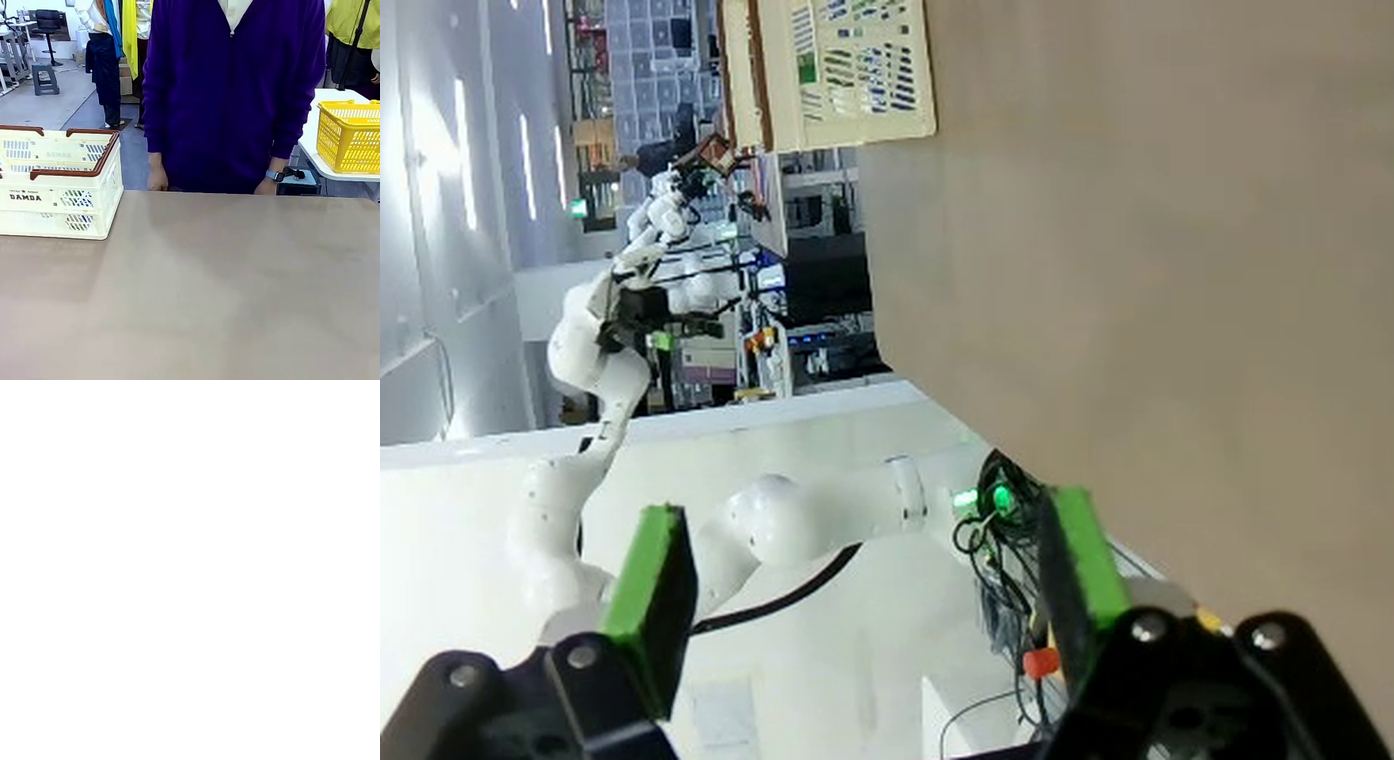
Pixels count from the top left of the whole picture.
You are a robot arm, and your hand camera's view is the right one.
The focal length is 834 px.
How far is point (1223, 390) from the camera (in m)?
0.456
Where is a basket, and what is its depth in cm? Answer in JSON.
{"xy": [850, 44], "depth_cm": 86.0}
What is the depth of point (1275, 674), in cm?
8.6
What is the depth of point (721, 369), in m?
3.317
